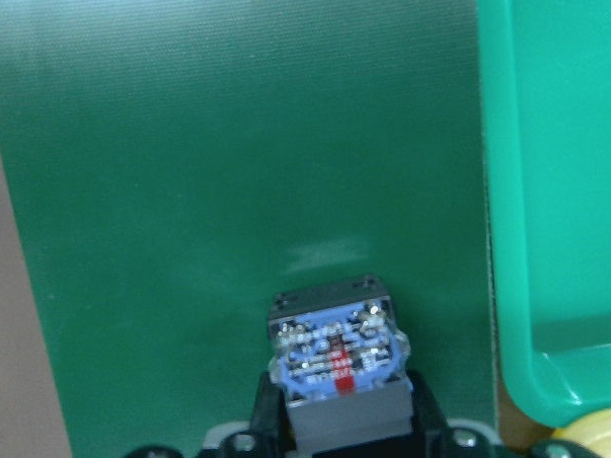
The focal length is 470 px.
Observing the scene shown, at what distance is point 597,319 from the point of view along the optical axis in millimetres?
229

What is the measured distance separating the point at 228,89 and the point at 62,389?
11.2 centimetres

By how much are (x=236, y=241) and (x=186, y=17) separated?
0.07 meters

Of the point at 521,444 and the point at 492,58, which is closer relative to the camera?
the point at 492,58

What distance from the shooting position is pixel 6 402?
23.3cm

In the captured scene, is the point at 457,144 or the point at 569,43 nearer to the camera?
the point at 457,144

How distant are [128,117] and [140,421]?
10.0 centimetres

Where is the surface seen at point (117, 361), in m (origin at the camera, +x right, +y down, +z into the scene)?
(-0.062, 0.043, 0.154)

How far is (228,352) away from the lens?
6.11 inches

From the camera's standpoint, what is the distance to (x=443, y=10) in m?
0.14

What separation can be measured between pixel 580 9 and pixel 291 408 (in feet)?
0.68

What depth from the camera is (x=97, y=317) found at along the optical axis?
152mm

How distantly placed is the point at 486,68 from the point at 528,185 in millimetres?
64

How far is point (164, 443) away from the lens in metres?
0.16

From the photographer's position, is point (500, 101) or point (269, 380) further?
point (500, 101)

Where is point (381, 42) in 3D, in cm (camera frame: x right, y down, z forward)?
(2.3, -5.5, 13.8)

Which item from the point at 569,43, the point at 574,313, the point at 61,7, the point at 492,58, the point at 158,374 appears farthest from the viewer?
the point at 574,313

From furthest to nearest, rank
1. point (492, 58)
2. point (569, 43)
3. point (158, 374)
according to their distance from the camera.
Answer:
point (569, 43) → point (492, 58) → point (158, 374)

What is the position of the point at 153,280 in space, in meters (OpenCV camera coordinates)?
(-0.048, 0.016, 0.150)

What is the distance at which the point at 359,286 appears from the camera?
14.5 centimetres

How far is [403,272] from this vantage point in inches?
5.96

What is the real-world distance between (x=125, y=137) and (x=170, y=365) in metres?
0.07

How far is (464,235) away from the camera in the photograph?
0.490ft
